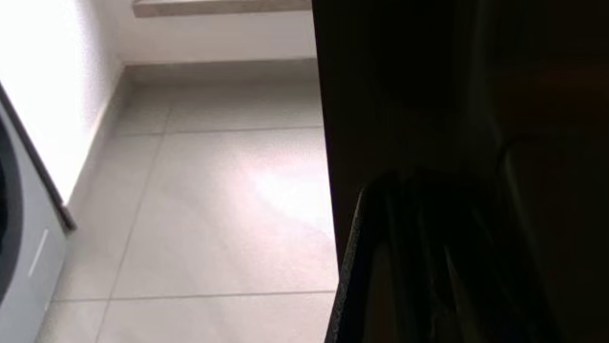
For the spot at (56, 230) and the spot at (80, 60), whose distance to the camera is larger?

That would be the spot at (80, 60).

distance camera the spot at (280, 176)

It's roughly 1.69 meters from the lens.

Pick the farther one: the spot at (58, 282) or the spot at (199, 139).

It would be the spot at (199, 139).

